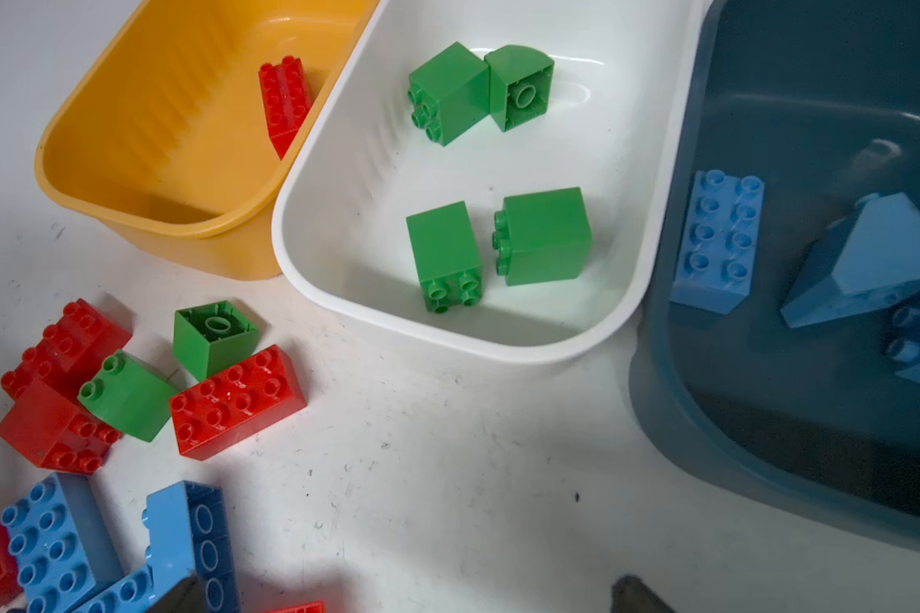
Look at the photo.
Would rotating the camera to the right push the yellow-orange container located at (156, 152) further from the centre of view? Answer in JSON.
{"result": "yes"}
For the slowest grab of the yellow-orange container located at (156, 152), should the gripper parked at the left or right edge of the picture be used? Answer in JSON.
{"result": "right"}
